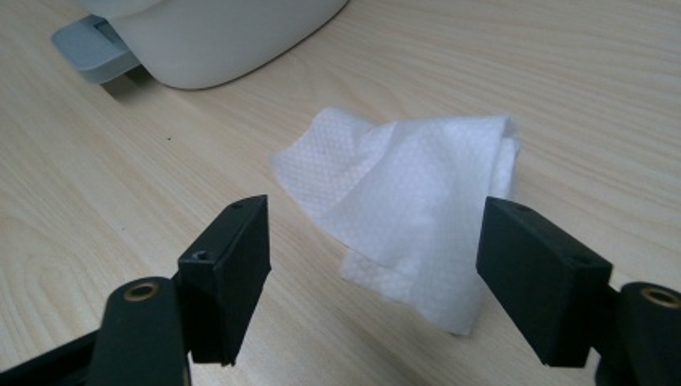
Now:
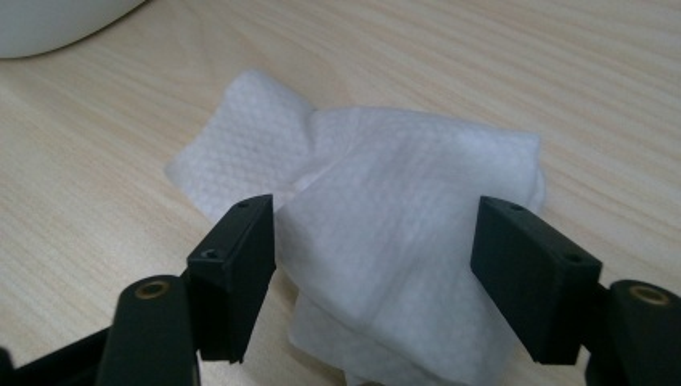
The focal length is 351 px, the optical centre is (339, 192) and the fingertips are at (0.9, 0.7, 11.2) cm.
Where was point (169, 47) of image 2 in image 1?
[288, 81]
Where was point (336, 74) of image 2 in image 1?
[394, 96]
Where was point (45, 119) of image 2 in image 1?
[212, 120]
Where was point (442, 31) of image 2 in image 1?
[466, 70]
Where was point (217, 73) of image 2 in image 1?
[317, 95]
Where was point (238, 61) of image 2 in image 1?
[331, 89]
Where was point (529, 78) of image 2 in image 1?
[527, 96]
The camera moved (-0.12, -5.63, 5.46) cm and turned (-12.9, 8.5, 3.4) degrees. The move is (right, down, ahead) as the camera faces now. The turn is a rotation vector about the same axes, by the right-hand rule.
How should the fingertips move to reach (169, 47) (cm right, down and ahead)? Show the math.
In image 1: (288, 81)
Lens distortion: small
Corrected for the turn = (288, 81) rotated by (12.9, -8.5, -3.4) degrees = (214, -15)
Disparity in y = -15 - 47 = -62 px
Pixels from centre = -15 - 192 = -207 px
Depth = (focal length * move down - pixels from centre * move ahead) / disparity = (351 * (-5.63) - (-207) * 5.46) / (-62) = (-1976.13 - (-1130.22)) / (-62) = -845.91 / (-62) = 13.6 cm
Right of the camera = (x - centre x) * depth / focal length = (169 - 339) * 13.6 / 351 = -6.6 cm
Down from the camera = (y - centre y) * depth / focal length = (47 - 192) * 13.6 / 351 = -5.6 cm
Offset = (right, down, depth) - fingertips = (-6.6, -5.6, 13.6) - (0.9, 0.7, 11.2) = (-7.5, -6.3, 2.4) cm
Is that point where the fingertips would close? no
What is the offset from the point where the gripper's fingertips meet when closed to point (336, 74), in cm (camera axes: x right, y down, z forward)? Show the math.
In image 1: (394, 96)
Lens distortion: small
Corrected for the turn = (394, 96) rotated by (12.9, -8.5, -3.4) degrees = (335, 4)
Disparity in y = 4 - 74 = -70 px
Pixels from centre = 4 - 192 = -188 px
Depth = (focal length * move down - pixels from centre * move ahead) / disparity = (351 * (-5.63) - (-188) * 5.46) / (-70) = (-1976.13 - (-1026.48)) / (-70) = -949.65 / (-70) = 13.6 cm
Right of the camera = (x - centre x) * depth / focal length = (336 - 339) * 13.6 / 351 = -0.1 cm
Down from the camera = (y - centre y) * depth / focal length = (74 - 192) * 13.6 / 351 = -4.6 cm
Offset = (right, down, depth) - fingertips = (-0.1, -4.6, 13.6) - (0.9, 0.7, 11.2) = (-1.0, -5.3, 2.4) cm
Is that point where the fingertips would close? no
